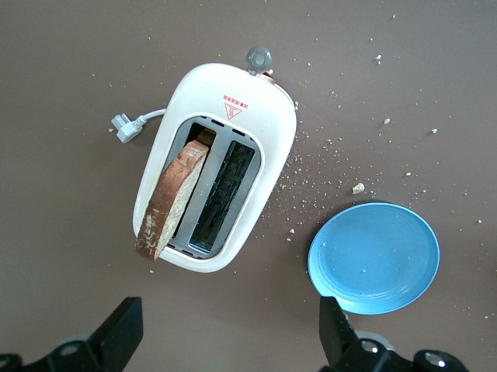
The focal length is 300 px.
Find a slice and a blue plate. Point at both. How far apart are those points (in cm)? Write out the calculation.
Slice: pixel (178, 180), depth ≈ 24.2 cm
Blue plate: pixel (375, 253), depth ≈ 48.0 cm
Gap in the image plane ≈ 28.0 cm
Depth gap = 48.0 - 24.2 = 23.8 cm
Distance = √(gap in the image plane² + depth gap²) = √(28.0² + 23.8²) = 36.7 cm
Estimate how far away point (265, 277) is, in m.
0.519
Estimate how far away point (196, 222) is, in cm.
32.4
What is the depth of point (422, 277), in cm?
47.4
